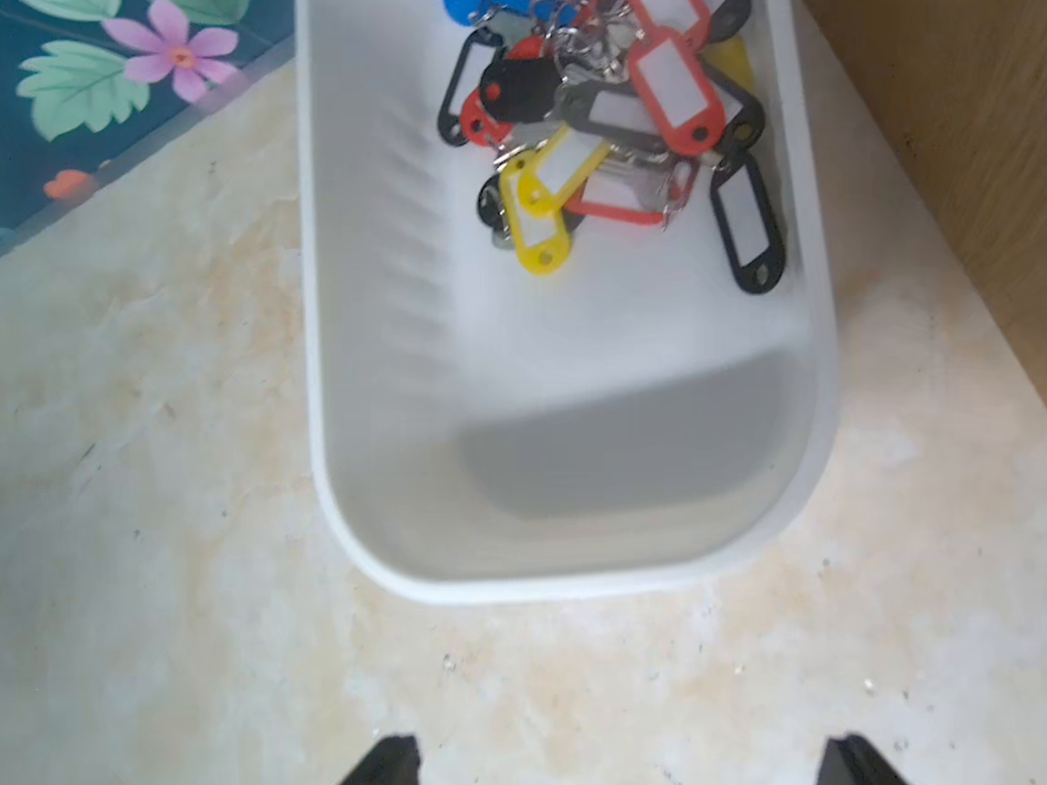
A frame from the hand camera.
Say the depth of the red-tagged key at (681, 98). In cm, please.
It's roughly 21.1 centimetres from the lens.
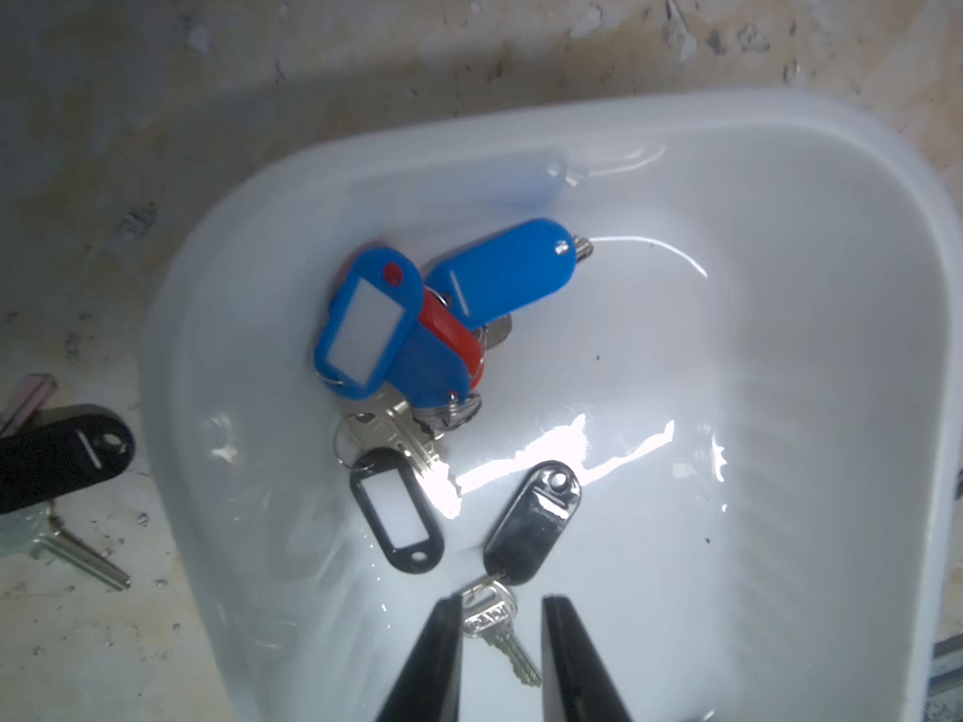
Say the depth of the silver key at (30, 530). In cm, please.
It's roughly 14.2 centimetres from the lens.
